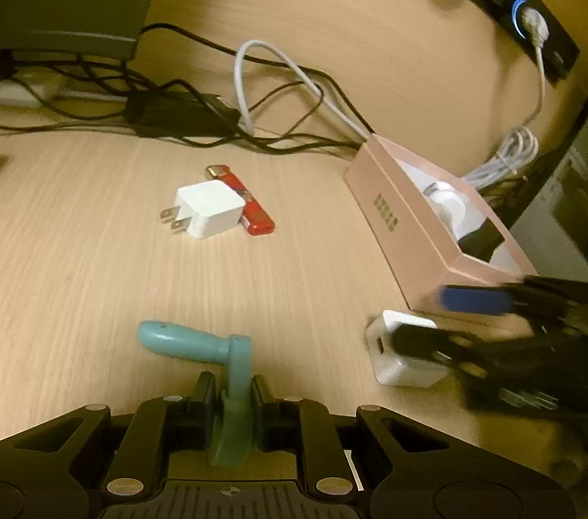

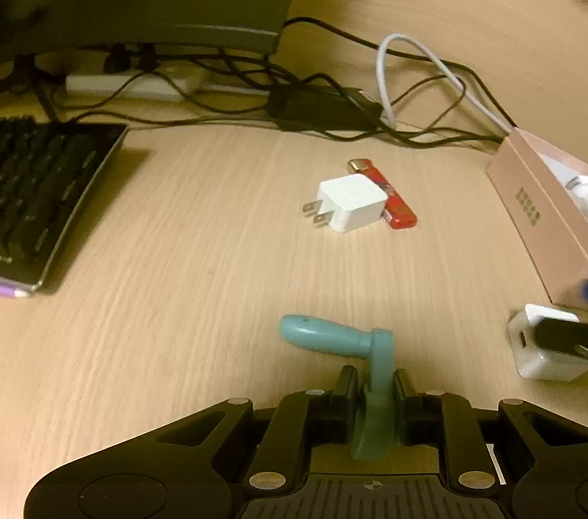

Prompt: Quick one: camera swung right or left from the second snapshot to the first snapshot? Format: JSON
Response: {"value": "right"}

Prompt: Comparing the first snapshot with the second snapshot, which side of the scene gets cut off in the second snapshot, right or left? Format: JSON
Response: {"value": "right"}

